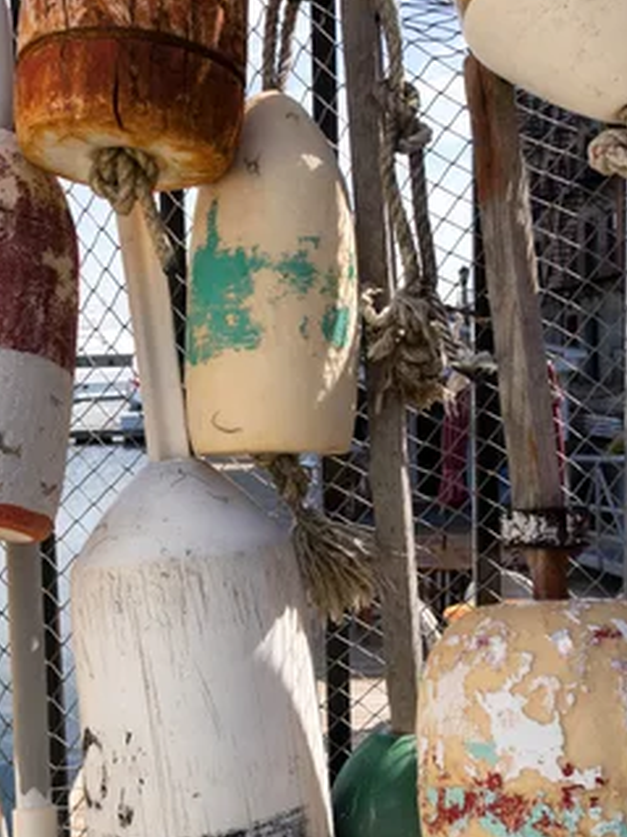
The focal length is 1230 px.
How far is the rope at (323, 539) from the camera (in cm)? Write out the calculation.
Opposite edges: (287, 454), (349, 616)
Physical size ≈ 11.9 cm
Apparent size = √((349 - 287)² + (616 - 454)²) = 173 px
Depth = focal length · physical size / apparent size = 1230 · 11.9 / 173 = 84.6 cm
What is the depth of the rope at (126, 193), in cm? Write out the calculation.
Opposite edges: (92, 161), (175, 257)
Physical size ≈ 7.8 cm
Apparent size = √((175 - 92)² + (257 - 161)²) = 127 px
Depth = focal length · physical size / apparent size = 1230 · 7.8 / 127 = 75.5 cm
